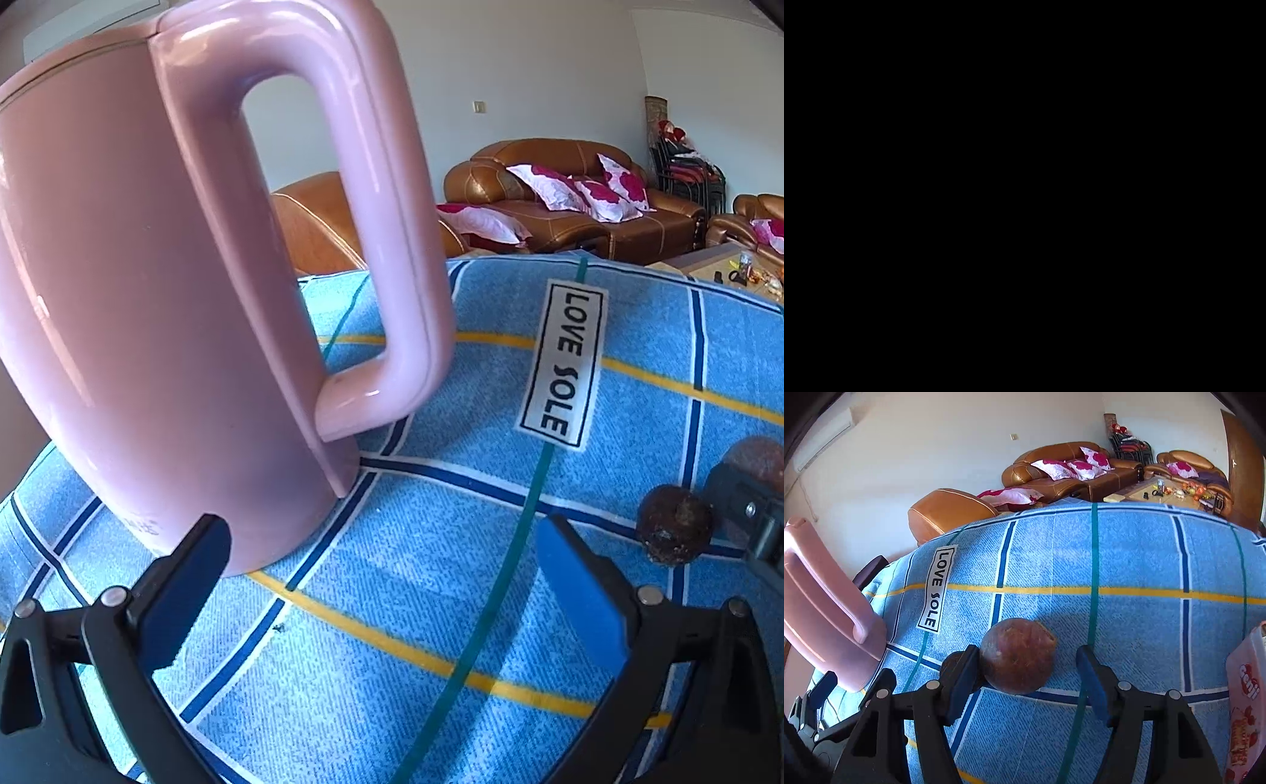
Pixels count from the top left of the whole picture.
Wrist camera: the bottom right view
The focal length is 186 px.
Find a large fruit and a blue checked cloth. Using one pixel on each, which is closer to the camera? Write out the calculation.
Large fruit: at (1017, 656), depth ~ 9.8 cm
Blue checked cloth: at (1130, 561), depth ~ 12.5 cm
Compare the depths: 9.8 < 12.5
Answer: large fruit
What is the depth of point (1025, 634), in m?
0.105
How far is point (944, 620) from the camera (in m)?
0.169
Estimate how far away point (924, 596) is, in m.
0.188
